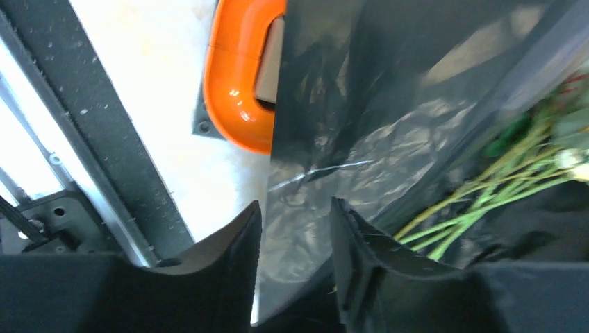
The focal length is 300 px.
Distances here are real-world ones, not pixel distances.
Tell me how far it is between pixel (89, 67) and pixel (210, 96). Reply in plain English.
~0.079 meters
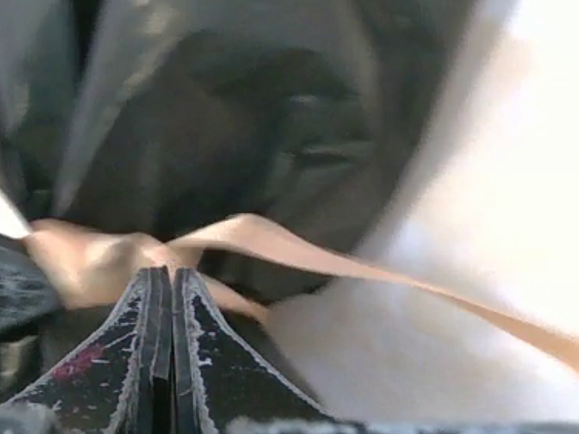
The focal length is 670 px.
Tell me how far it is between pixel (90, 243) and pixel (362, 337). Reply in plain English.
~0.085 meters
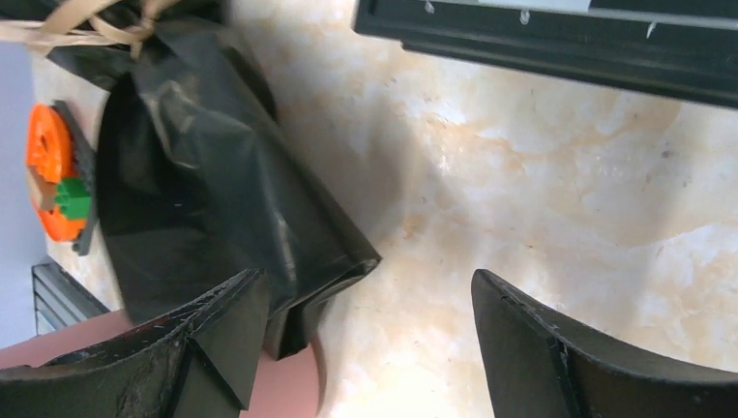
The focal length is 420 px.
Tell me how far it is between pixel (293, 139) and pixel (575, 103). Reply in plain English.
~0.159 meters
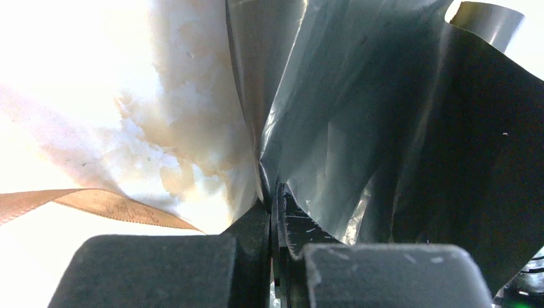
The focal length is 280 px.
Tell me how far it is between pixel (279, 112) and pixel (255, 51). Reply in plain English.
~0.032 meters
